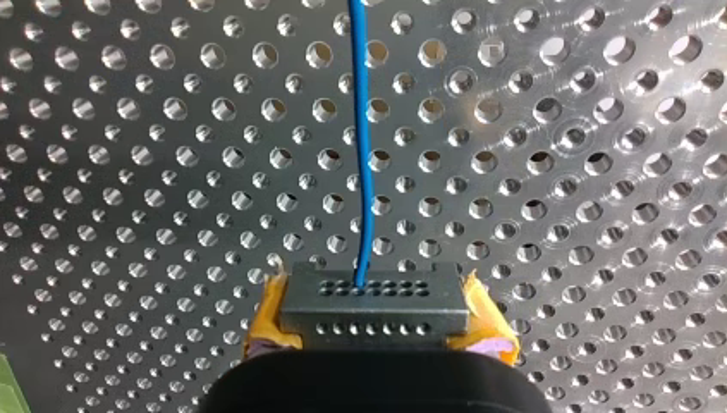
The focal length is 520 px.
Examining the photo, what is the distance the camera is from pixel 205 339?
0.882 feet

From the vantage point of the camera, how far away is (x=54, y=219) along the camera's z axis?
0.24m

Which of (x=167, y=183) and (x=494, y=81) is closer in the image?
(x=494, y=81)

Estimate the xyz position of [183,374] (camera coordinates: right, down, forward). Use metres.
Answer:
(-0.100, 0.093, 0.285)

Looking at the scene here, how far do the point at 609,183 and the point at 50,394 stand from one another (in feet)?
1.08

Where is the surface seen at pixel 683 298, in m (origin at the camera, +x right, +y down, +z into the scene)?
(0.132, 0.038, 0.213)

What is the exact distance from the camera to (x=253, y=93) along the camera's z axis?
198 millimetres

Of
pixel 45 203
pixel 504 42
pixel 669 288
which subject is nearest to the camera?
pixel 504 42

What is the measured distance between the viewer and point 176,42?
19.3 centimetres

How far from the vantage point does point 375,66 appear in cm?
18.5

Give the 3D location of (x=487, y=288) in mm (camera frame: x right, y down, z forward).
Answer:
(54, 36, 225)

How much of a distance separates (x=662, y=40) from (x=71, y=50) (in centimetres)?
21.1

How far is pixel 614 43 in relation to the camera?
6.69 inches

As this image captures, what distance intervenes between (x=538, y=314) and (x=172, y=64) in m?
0.18

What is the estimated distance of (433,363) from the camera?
0.08 meters

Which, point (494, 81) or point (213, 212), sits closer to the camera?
point (494, 81)

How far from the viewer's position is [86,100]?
21.3 centimetres

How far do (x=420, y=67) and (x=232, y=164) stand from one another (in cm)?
8.7

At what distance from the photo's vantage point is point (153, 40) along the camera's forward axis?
194 mm

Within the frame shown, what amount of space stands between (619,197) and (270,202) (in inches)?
5.44

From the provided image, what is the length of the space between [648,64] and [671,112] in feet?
0.06

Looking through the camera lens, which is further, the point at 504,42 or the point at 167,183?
the point at 167,183

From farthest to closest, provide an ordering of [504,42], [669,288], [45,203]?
1. [45,203]
2. [669,288]
3. [504,42]
